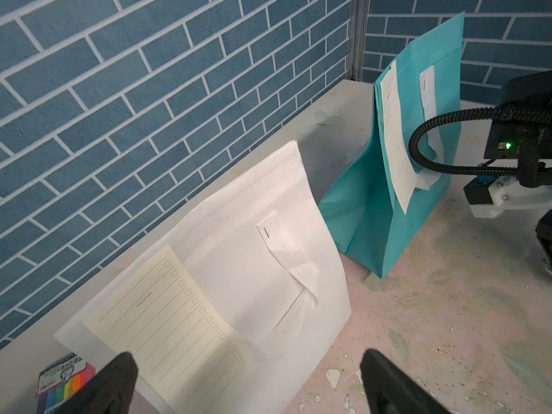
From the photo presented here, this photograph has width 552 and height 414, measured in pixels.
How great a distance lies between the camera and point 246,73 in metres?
0.548

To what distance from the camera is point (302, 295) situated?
238mm

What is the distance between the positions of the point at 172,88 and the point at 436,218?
0.524 meters

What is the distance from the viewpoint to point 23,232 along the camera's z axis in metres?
0.346

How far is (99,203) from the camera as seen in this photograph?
424 millimetres

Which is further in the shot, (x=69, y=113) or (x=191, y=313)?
(x=69, y=113)

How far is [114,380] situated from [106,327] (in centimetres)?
8.5

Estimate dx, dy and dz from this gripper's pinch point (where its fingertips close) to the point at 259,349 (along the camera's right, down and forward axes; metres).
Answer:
(-0.004, 0.067, 0.116)

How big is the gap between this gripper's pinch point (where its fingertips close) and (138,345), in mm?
103

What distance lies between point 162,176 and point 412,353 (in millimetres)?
528

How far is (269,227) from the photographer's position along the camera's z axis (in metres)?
0.210

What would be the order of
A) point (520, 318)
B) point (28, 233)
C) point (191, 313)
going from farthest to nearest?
1. point (28, 233)
2. point (520, 318)
3. point (191, 313)

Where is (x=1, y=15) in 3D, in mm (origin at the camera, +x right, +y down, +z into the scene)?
(-326, -215, 250)

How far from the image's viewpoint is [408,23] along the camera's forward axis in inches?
25.26

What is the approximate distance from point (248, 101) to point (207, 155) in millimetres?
161

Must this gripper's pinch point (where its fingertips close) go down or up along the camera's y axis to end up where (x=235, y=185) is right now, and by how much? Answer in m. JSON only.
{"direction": "up", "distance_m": 0.072}

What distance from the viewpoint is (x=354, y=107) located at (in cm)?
67.8

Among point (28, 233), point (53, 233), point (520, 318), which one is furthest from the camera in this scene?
point (53, 233)

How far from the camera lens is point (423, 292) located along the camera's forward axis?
356 millimetres

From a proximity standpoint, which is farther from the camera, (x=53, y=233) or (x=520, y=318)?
(x=53, y=233)

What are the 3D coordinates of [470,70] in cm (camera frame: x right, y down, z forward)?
(44.0, -29.1, 61.8)

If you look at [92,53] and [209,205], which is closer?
[209,205]

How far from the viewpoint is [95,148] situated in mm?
380

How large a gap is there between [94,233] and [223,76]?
41.6cm

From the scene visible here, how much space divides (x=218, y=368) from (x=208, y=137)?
1.557ft

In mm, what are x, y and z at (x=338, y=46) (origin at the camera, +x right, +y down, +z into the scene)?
(172, -434, 730)

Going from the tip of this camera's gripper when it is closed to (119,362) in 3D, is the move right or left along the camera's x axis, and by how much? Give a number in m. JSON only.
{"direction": "left", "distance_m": 0.045}
